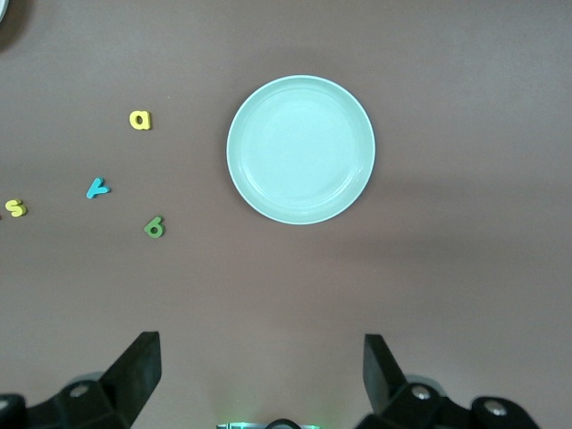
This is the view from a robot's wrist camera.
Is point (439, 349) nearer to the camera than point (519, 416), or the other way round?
Should be point (519, 416).
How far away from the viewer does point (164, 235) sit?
About 524 mm.
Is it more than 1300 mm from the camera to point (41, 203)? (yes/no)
No
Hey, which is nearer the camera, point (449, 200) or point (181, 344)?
The nearer one is point (449, 200).
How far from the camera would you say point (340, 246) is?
Its depth is about 529 mm.
